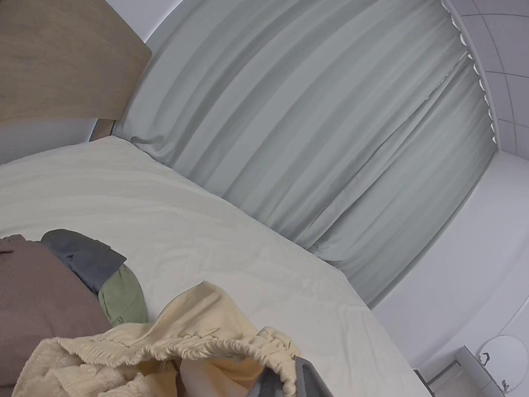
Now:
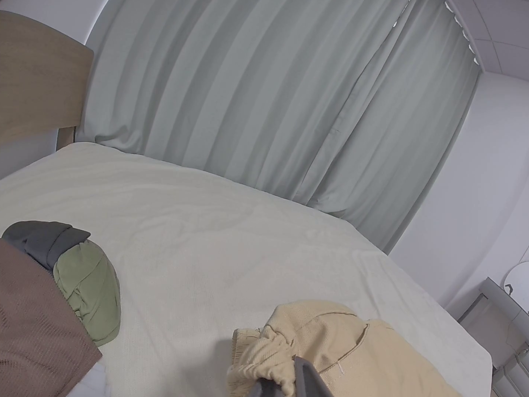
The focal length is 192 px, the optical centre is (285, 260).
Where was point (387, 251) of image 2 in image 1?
[371, 307]
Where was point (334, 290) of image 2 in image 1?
[317, 343]
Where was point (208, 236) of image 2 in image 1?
[222, 277]
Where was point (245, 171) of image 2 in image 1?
[260, 207]
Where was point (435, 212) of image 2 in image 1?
[425, 277]
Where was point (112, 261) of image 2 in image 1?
[142, 288]
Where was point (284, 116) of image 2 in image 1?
[307, 167]
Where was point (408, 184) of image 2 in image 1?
[405, 247]
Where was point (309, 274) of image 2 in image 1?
[298, 326]
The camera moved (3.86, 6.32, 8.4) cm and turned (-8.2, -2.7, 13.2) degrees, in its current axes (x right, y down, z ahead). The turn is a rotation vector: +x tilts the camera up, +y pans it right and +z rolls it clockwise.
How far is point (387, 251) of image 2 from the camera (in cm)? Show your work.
In image 1: (371, 307)
Lens distortion: too large to triangulate
Depth ≈ 202.1 cm
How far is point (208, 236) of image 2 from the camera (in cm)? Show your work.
In image 1: (222, 277)
Lens distortion: small
Without the rotation = (222, 277) rotated by (8.2, 2.7, -13.2) degrees = (235, 262)
Shift in x = 235 − 208 = 27 px
Pixels from centre = 235 − 285 = -50 px
Depth = (focal length × move right − pixels from centre × move ahead) / shift = (192 × 3.86 − (-50) × 8.4) / 27 = (741.12 − (-420)) / 27 = 1161.12 / 27 = 43.0 cm
